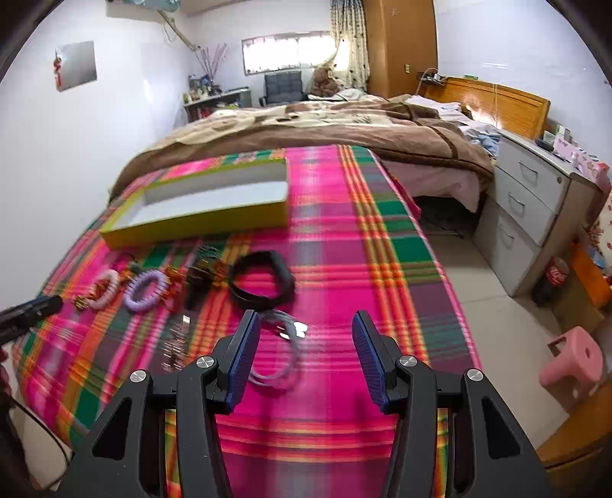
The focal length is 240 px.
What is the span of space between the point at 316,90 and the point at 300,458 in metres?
3.012

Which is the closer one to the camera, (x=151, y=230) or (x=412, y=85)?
(x=151, y=230)

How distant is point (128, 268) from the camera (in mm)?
229

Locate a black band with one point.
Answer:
(262,281)

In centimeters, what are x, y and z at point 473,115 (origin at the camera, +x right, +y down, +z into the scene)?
(119.7, -99.9, 111.5)

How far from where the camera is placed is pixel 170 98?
5.993ft

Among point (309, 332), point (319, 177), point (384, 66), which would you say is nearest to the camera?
point (309, 332)

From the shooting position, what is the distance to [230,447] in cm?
10.2

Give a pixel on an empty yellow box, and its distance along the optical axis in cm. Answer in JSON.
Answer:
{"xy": [199, 226], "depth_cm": 25.5}

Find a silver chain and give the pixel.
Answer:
(176, 344)

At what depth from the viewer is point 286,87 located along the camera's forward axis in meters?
2.295

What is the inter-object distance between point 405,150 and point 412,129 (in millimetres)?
210

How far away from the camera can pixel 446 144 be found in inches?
28.71

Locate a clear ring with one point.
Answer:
(281, 351)

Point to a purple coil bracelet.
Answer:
(147, 289)

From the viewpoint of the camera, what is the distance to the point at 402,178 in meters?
0.772

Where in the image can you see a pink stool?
(574, 360)

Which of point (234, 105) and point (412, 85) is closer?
point (412, 85)

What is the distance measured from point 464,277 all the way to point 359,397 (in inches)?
36.35

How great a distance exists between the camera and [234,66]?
7.121ft

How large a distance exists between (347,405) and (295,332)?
0.063 meters

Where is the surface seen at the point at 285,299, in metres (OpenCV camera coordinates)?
(-0.014, 0.032, 0.178)

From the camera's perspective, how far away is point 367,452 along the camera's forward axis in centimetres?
9.6
